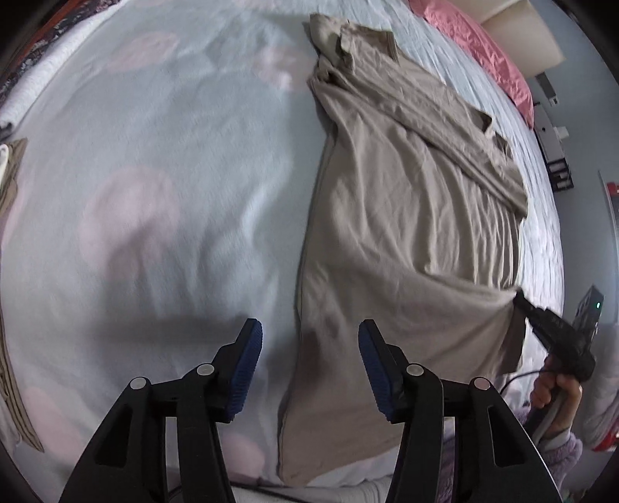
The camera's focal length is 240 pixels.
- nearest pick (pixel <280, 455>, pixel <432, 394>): pixel <432, 394>
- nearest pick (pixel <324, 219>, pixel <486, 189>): pixel <324, 219>
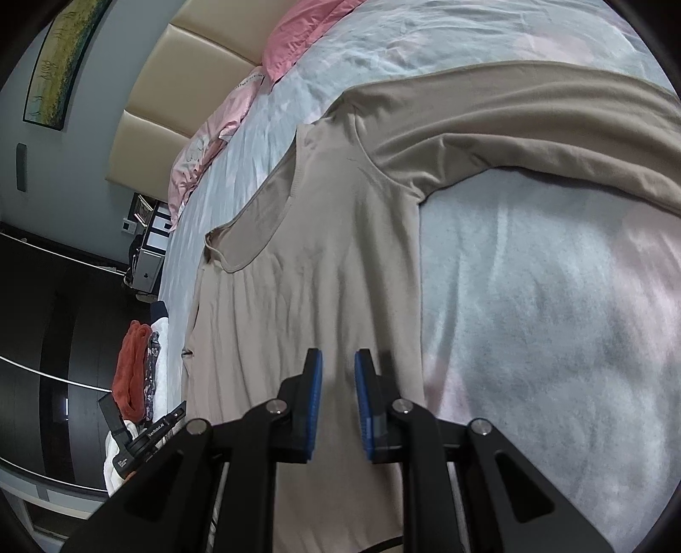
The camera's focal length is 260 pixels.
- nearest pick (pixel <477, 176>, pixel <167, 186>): pixel <477, 176>
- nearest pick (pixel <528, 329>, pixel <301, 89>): pixel <528, 329>
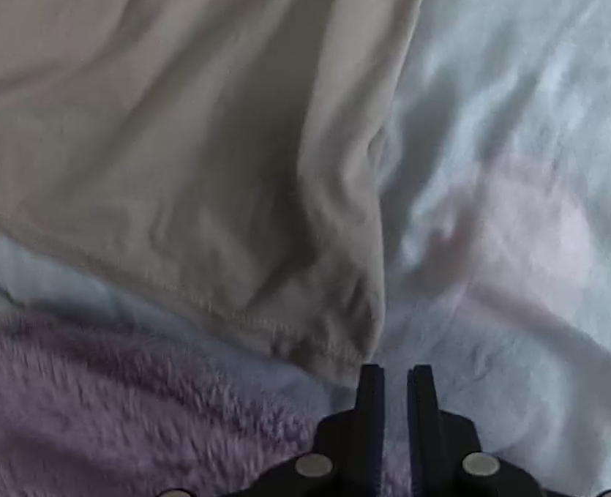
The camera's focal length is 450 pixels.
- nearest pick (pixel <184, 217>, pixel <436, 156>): pixel <436, 156>
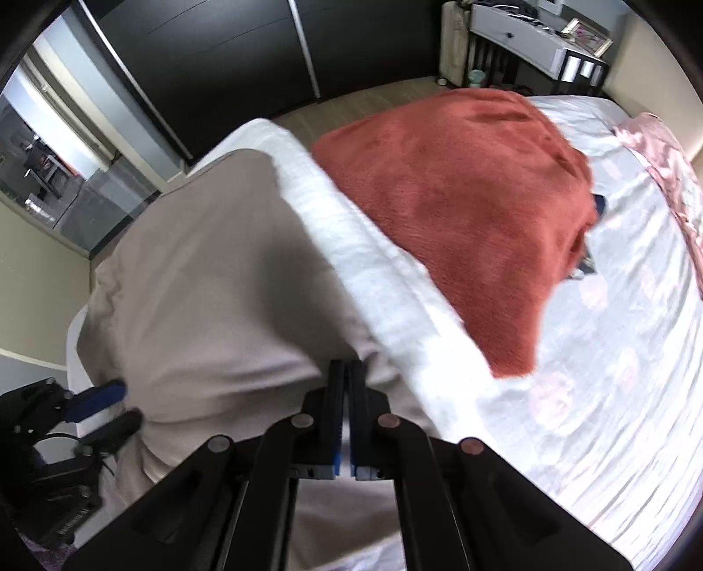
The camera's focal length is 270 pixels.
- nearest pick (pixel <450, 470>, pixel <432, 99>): pixel <450, 470>
